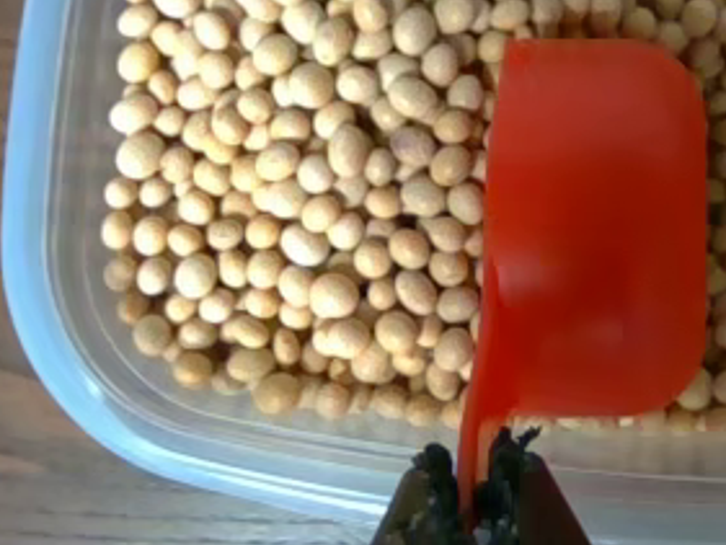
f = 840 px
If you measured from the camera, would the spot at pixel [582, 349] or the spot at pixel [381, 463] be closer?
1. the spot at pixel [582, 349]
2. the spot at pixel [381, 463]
1.

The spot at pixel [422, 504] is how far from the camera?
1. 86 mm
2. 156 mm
1.

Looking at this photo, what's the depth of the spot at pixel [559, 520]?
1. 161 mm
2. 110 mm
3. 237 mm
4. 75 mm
4.

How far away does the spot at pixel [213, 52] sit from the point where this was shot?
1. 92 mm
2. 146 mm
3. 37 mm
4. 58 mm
2.

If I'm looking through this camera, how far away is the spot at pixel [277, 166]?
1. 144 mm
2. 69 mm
1.

